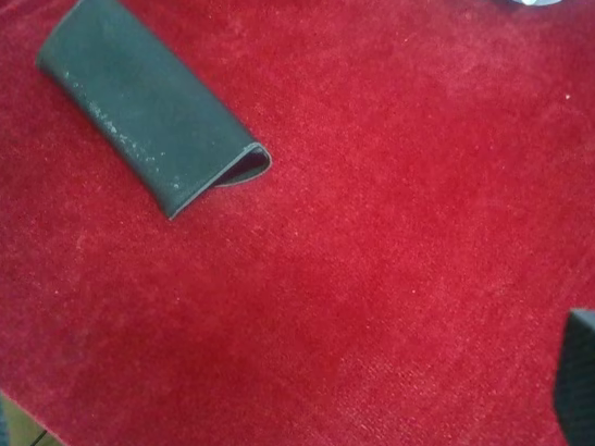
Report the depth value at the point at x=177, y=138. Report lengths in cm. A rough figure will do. The depth is 39 centimetres.
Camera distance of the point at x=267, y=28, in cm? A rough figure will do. Its depth is about 48 centimetres.
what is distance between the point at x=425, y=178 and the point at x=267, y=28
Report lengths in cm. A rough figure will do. Just about 16 centimetres.
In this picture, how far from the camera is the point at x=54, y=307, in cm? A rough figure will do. Roughly 38 centimetres.
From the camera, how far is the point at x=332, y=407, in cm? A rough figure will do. It's about 35 centimetres away.
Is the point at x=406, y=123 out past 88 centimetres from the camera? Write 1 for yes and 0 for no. 0
